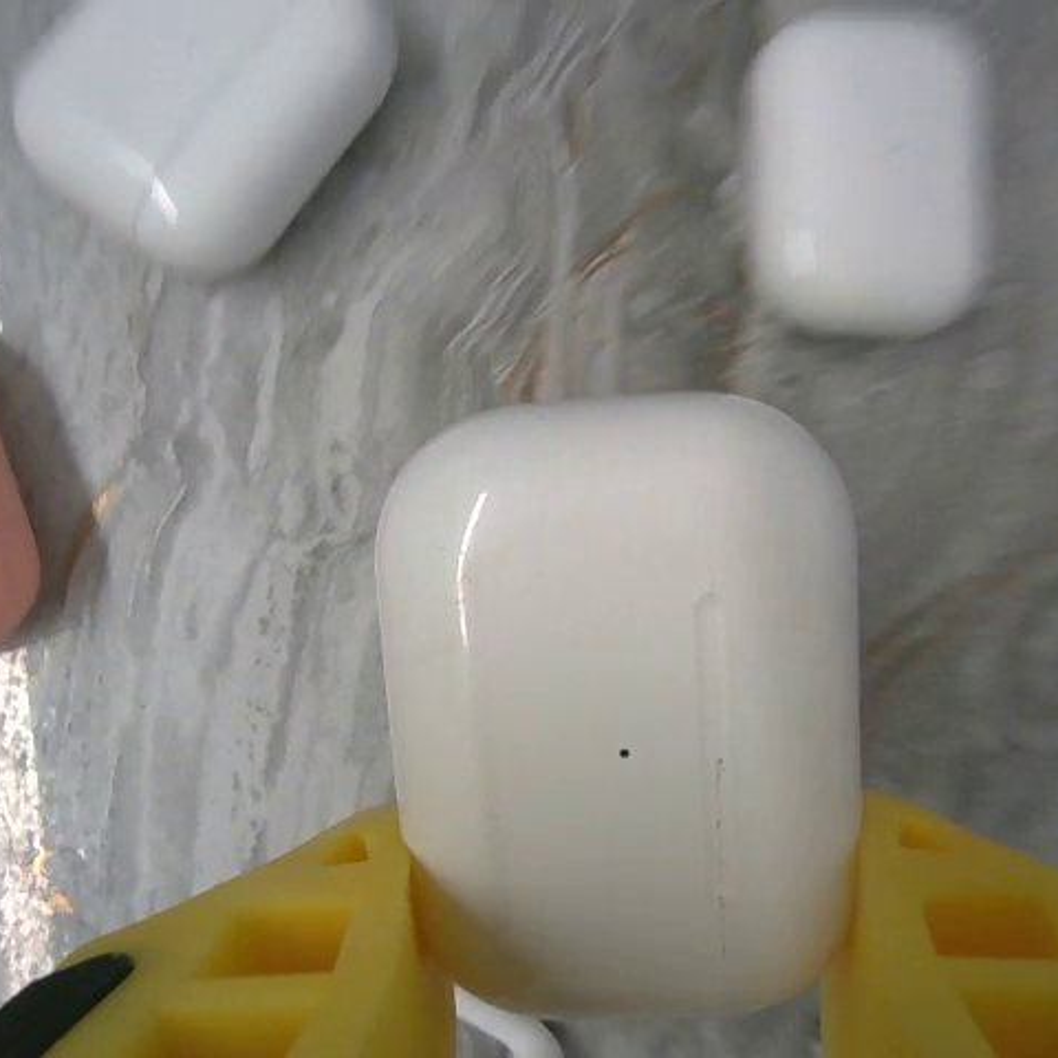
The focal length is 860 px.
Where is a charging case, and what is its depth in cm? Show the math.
Location: (622, 594)
Edge pixels: (613, 401), (628, 1011)
Size in the image = sqrt((628 - 613)**2 + (1011 - 401)**2) = 610 px
Actual size ~ 5.4 cm
Depth = focal length * actual size / size in the image = 860 * 5.4 / 610 = 7.6 cm
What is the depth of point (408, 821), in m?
0.078
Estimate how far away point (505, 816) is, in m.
0.073
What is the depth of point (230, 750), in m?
0.152
